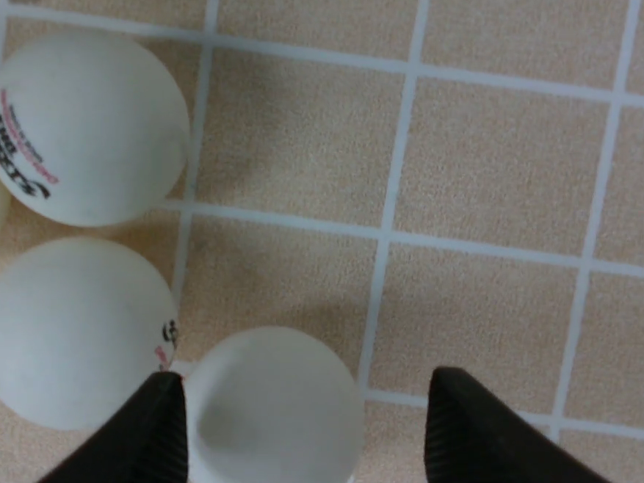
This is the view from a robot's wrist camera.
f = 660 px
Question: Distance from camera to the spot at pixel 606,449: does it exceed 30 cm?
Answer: no

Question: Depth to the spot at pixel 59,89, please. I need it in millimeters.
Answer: 117 mm

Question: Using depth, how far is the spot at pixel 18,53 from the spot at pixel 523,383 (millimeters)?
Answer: 134 mm

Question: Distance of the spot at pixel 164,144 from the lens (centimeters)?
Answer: 12.7 cm

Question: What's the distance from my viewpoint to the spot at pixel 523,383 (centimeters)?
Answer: 16.6 cm

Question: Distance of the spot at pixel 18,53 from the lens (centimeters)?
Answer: 12.3 cm

